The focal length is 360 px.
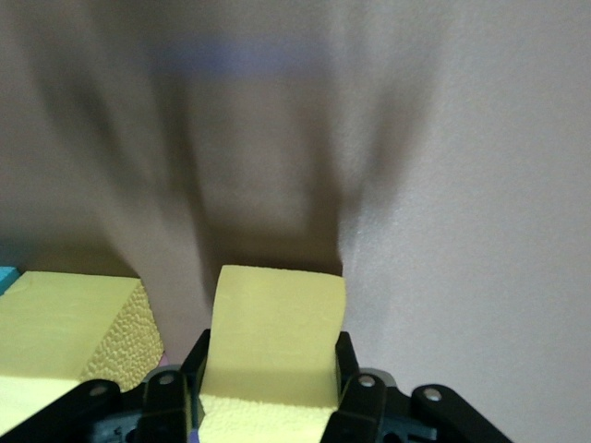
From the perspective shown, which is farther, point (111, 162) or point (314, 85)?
point (111, 162)

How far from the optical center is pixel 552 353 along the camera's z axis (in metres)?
0.194

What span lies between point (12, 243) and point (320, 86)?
169 mm

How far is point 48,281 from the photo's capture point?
0.181 meters

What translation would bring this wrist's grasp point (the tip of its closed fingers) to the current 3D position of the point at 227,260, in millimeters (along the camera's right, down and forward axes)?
(-24, -45, 9)

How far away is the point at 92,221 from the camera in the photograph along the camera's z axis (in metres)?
0.166

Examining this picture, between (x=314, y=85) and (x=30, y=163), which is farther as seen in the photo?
(x=30, y=163)

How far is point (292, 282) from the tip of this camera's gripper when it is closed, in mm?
38

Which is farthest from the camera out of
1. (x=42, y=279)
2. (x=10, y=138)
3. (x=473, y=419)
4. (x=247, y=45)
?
(x=42, y=279)

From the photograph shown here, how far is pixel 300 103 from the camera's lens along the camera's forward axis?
5.09 inches

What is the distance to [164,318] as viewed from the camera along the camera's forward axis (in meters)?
0.200

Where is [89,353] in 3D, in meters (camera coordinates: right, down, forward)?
(-0.087, 0.053, 0.148)

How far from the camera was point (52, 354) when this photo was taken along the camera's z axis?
147 mm

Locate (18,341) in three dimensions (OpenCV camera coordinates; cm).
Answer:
(-12.0, 5.0, 15.2)

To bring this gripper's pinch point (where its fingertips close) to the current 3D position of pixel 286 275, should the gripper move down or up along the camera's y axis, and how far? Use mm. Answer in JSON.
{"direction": "up", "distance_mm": 40}

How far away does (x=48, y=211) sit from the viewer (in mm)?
165

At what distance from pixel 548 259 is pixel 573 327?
52 mm

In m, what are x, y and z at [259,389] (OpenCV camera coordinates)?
(-0.013, 0.056, 0.122)

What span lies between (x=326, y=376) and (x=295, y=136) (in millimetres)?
89

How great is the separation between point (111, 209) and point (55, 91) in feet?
0.170

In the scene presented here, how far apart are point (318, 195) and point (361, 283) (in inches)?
2.11

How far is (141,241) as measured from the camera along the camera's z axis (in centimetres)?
17.0

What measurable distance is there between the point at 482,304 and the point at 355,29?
0.141m

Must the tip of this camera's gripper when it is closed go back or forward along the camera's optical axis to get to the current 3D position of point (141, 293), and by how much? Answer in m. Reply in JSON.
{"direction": "forward", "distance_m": 0.022}

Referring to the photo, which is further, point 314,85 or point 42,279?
point 42,279

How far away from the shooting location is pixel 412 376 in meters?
0.214

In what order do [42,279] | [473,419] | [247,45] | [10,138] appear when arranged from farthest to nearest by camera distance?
[42,279] → [10,138] → [247,45] → [473,419]
